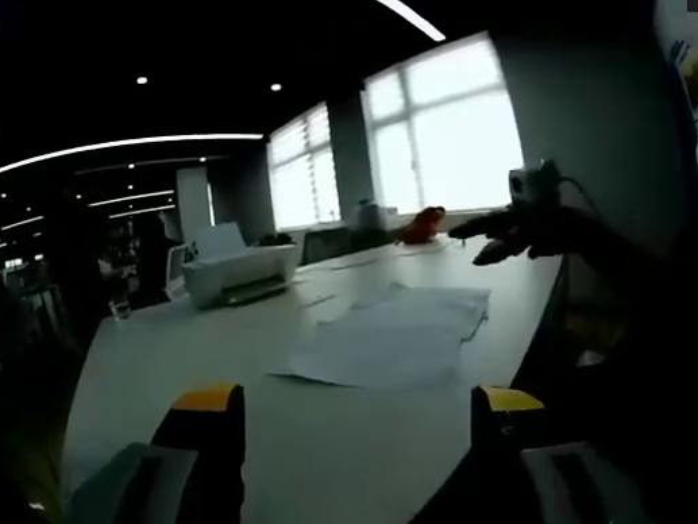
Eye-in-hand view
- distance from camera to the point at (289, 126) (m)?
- The camera is separated from the point at (289, 126) by 4.15 meters.
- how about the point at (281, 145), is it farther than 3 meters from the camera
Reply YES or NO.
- YES
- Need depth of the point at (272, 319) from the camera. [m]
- Seen from the camera, the point at (272, 319) lies at a depth of 0.69 meters.
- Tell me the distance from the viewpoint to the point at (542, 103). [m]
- The camera depth at the point at (542, 103) is 1.71 meters.
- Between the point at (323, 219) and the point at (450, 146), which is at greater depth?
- Between the point at (323, 219) and the point at (450, 146), the one lying at greater depth is the point at (323, 219).
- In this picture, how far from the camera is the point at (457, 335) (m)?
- Measured from the camera, the point at (457, 335) is 0.47 meters away.
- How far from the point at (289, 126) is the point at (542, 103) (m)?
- The 3D distance between the point at (542, 103) and the point at (289, 126) comes to 3.65 meters.
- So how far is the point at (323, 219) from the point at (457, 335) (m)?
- As the crow flies, the point at (323, 219) to the point at (457, 335) is 3.64 meters.
